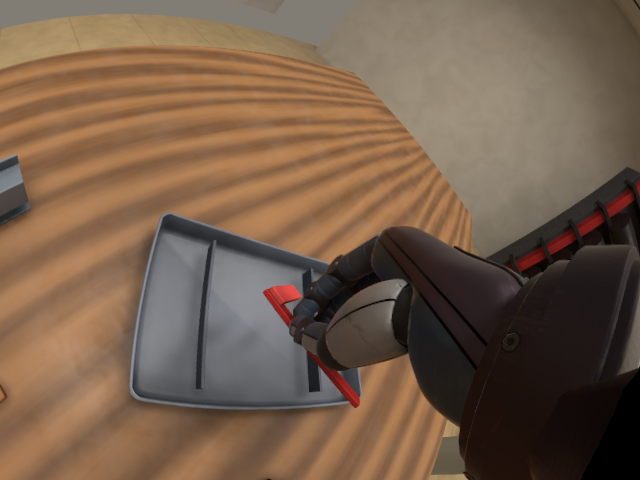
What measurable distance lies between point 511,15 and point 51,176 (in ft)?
14.254

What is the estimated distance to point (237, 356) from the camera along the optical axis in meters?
0.226

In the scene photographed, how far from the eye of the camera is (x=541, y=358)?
0.027 m

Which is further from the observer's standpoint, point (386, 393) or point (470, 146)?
point (470, 146)

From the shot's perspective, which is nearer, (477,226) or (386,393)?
(386,393)

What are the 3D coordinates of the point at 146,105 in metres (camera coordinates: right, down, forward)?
(-0.233, -0.180, 0.289)

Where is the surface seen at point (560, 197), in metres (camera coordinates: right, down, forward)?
(3.327, -0.588, 2.771)

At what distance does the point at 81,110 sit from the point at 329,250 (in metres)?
0.382

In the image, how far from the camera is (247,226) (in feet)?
1.019

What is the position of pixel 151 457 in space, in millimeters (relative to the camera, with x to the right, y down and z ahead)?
(-128, 165, 135)

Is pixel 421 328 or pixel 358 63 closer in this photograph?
pixel 421 328

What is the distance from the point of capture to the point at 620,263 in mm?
25

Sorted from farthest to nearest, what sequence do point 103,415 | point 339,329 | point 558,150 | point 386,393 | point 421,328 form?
1. point 558,150
2. point 386,393
3. point 103,415
4. point 339,329
5. point 421,328

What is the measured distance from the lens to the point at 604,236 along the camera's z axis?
1824mm

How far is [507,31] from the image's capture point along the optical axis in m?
2.225

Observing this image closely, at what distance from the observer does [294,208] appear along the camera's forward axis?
1.238 feet

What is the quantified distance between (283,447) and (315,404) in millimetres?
55

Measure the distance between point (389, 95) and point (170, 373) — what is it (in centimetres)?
406.1

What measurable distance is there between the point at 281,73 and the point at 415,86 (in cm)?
342.0

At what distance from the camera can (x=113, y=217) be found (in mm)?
209

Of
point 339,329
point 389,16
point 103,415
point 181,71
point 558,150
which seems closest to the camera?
point 339,329

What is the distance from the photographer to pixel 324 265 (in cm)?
32.2

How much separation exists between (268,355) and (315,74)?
2.580 feet
